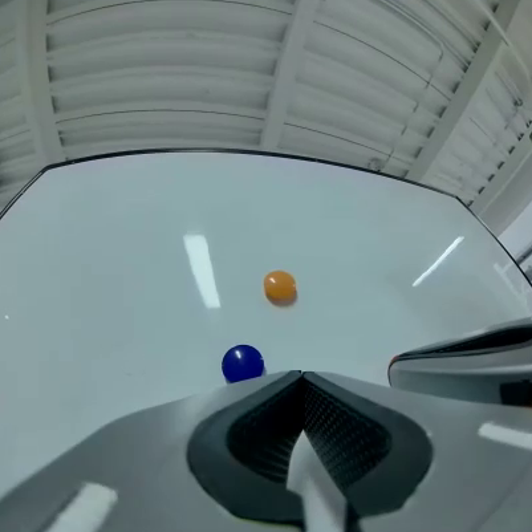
Operator: Which is further off, the blue magnet at (243, 362) or the orange magnet at (280, 287)?
Robot: orange magnet
Operator: Am I right that the orange magnet at (280, 287) is wider than 0.04m? (Y/N)
Robot: N
